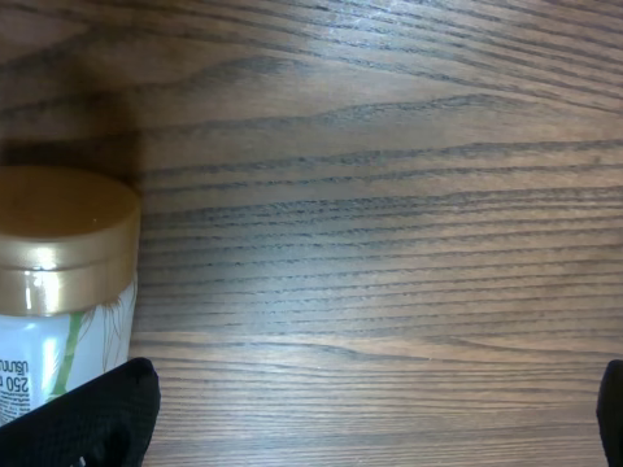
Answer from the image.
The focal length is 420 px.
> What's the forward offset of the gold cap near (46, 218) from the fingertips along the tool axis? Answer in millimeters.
The gold cap near (46, 218) lies ahead of the gripper tips, along the gripper axis, by 34 millimeters.
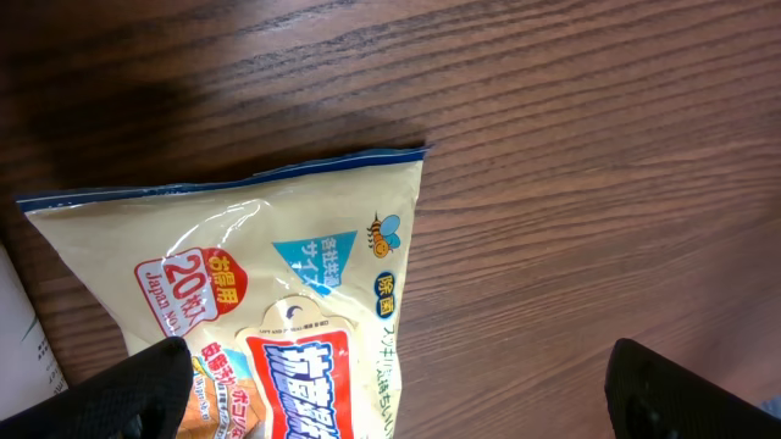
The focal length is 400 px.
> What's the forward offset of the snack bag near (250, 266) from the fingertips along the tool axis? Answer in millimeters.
The snack bag near (250, 266) lies ahead of the gripper tips, along the gripper axis, by 51 millimeters.
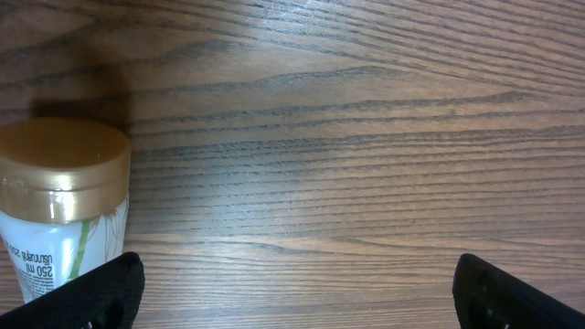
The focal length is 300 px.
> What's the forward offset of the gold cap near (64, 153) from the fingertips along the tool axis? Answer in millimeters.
The gold cap near (64, 153) lies ahead of the gripper tips, along the gripper axis, by 35 millimeters.
